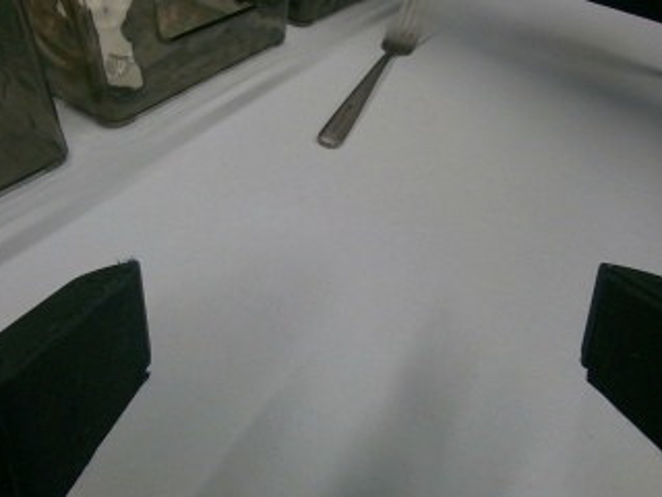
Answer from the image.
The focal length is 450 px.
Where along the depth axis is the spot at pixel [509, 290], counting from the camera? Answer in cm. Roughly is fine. ~19 centimetres
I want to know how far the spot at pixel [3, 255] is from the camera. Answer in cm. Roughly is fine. ~16 centimetres
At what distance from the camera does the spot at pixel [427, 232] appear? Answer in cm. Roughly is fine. ~20 centimetres
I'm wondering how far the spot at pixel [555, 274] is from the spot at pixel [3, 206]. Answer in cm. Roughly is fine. ~23 centimetres
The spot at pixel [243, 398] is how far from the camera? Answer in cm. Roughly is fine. ~14 centimetres
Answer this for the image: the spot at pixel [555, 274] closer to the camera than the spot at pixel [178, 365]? No
